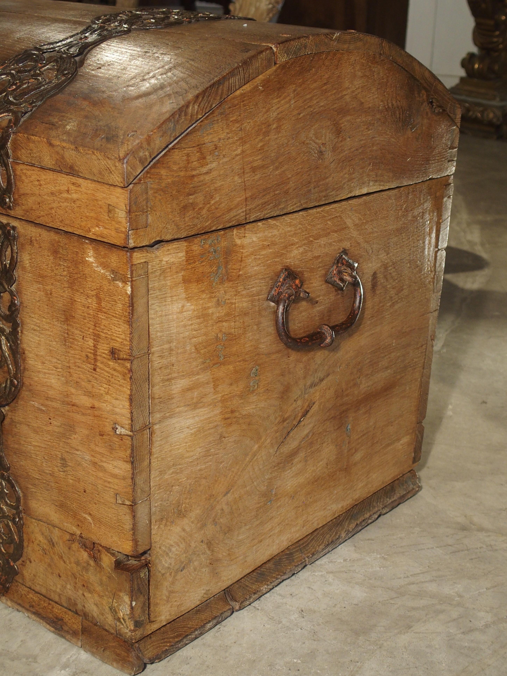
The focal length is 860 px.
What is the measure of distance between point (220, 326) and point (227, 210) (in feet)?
0.52

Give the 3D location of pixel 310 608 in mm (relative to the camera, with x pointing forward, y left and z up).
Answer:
(1386, -92, -438)

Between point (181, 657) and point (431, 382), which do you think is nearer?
point (181, 657)

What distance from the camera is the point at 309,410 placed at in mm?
1388

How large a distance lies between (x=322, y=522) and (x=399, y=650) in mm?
278

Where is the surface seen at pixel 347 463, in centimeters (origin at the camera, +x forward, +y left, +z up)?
(152, -17, -22)

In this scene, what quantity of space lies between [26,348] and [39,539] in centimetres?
31

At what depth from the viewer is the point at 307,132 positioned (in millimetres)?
1204

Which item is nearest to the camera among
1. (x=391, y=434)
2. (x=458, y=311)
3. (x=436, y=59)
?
(x=391, y=434)

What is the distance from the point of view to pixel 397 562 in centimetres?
152

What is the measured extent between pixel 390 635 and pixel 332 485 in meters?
0.28

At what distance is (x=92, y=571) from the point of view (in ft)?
4.01

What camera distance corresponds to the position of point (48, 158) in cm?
105

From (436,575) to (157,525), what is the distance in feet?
1.87

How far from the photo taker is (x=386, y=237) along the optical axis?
1.44m

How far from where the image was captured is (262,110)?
112cm

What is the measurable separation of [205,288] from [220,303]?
4 centimetres

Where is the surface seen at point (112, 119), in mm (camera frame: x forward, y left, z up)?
(1025, 170, 262)

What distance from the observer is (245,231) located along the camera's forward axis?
117cm

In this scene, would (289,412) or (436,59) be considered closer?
(289,412)

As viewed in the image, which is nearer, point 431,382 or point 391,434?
point 391,434

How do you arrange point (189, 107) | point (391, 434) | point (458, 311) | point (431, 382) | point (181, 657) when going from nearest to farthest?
point (189, 107)
point (181, 657)
point (391, 434)
point (431, 382)
point (458, 311)

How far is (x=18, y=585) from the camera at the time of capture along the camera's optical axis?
4.44ft
